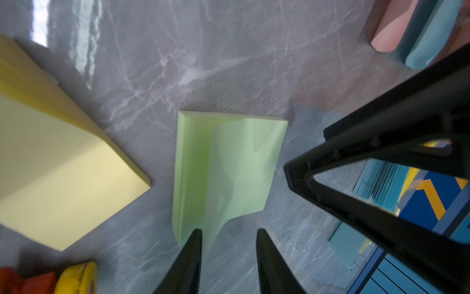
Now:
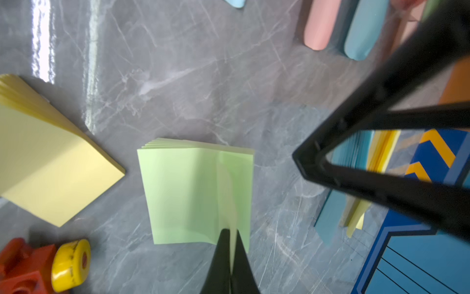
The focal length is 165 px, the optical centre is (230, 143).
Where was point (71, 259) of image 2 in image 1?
[77, 293]
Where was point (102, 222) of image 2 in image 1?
[114, 240]
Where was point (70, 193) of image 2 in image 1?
[80, 209]
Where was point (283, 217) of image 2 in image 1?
[304, 232]
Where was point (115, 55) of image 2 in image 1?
[156, 25]
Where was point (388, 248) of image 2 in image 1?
[385, 260]
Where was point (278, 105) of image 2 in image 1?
[327, 112]
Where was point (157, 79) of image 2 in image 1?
[203, 66]
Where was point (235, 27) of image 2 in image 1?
[305, 10]
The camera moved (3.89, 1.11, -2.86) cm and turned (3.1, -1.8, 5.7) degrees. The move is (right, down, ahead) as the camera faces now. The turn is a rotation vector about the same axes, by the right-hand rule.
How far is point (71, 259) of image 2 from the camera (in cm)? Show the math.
Match in image 1: (77, 293)
Lens distortion: small, but non-square pixels can throw off triangulation
Depth ≈ 11.0 cm
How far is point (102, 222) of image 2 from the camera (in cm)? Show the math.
Match in image 1: (114, 240)
Lens distortion: small, but non-square pixels can throw off triangulation
Depth ≈ 13.3 cm
